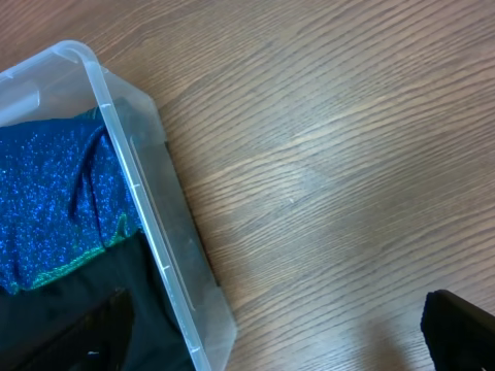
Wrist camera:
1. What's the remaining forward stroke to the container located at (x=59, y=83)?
Approx. 30.2 centimeters.
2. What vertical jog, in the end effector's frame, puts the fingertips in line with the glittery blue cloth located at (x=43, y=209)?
You'd move 9.4 centimeters down.
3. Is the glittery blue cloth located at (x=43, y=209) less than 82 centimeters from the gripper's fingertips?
yes
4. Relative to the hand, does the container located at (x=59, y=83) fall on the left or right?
Easy: left.
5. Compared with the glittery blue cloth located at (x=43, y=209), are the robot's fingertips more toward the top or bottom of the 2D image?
The robot's fingertips are closer to the bottom edge than the glittery blue cloth located at (x=43, y=209).
